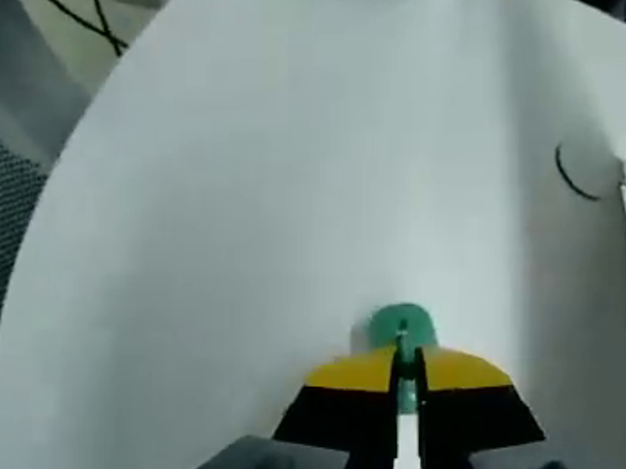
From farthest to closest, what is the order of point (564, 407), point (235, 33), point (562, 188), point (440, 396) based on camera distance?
1. point (235, 33)
2. point (562, 188)
3. point (564, 407)
4. point (440, 396)

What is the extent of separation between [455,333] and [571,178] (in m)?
0.127

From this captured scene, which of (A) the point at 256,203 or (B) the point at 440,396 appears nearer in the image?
(B) the point at 440,396

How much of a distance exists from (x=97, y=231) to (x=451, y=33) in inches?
10.66

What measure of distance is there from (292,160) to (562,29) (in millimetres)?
288

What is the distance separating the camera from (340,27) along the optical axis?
237mm

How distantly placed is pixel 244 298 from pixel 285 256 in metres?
0.027

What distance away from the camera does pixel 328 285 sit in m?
0.171

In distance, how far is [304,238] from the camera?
179 millimetres

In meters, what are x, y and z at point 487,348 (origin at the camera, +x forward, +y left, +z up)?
(0.159, -0.077, -0.056)

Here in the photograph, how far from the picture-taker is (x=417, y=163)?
19.6 centimetres

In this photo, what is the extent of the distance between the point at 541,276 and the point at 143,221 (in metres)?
0.204

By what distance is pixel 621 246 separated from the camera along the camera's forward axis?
176 mm

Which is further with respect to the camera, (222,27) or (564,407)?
(222,27)

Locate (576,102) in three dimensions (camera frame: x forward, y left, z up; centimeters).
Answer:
(22.1, -19.5, 9.5)

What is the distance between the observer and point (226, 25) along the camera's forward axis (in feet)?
0.767

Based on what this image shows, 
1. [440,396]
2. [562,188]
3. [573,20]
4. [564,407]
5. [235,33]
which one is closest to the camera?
[440,396]

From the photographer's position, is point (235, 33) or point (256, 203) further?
point (235, 33)

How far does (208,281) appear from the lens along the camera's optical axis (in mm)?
170

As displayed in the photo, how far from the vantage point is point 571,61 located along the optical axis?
24.0cm

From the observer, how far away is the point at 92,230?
177 mm

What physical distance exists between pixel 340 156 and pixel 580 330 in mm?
159

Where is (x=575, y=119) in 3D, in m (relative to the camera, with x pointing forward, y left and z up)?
(0.214, -0.185, 0.079)
